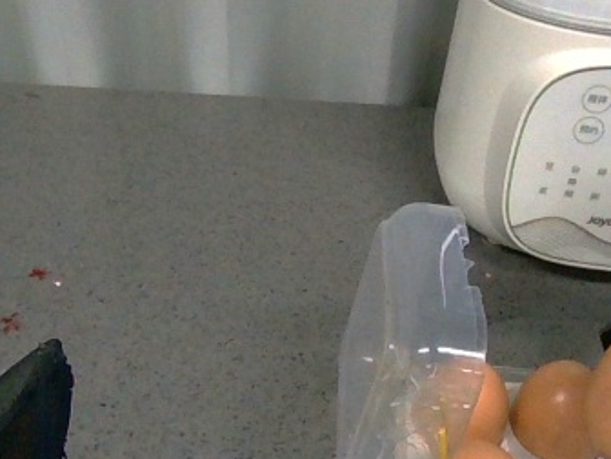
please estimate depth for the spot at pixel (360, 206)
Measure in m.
Roughly 0.549 m

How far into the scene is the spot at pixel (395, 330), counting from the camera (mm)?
Roughly 235 mm

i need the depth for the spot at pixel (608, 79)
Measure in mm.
Roughly 398 mm

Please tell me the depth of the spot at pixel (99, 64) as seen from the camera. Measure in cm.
Roughly 70.2 cm

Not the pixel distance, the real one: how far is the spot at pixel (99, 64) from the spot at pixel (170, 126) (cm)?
Roughly 11.9 cm

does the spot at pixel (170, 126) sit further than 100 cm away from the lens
No

